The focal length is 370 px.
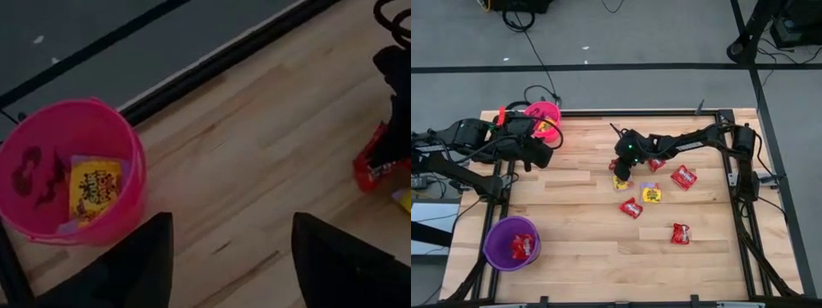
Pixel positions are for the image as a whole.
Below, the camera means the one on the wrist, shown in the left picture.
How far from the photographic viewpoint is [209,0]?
1.782 m

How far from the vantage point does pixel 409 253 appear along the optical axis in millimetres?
397

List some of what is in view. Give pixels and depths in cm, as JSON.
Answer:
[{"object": "yellow packet", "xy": [93, 186], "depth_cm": 42.3}]

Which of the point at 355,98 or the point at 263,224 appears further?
the point at 355,98

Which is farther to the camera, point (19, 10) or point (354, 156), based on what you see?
point (19, 10)

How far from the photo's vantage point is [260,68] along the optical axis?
52.6cm

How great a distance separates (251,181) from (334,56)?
22.3 cm

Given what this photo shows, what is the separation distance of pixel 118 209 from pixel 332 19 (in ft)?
1.396

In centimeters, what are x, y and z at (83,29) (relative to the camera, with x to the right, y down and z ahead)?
(-58.2, -59.1, 177.2)

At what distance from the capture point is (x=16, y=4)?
6.207ft

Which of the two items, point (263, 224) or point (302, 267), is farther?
point (263, 224)

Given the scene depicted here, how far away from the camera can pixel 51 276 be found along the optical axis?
421mm

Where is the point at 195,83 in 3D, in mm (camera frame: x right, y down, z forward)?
(-14, -96, 518)

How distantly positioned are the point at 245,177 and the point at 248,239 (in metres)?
0.078

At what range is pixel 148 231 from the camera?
0.089m

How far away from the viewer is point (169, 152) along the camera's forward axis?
47.8 cm

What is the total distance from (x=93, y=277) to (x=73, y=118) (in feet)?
1.184

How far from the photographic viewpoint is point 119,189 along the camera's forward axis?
0.427 m
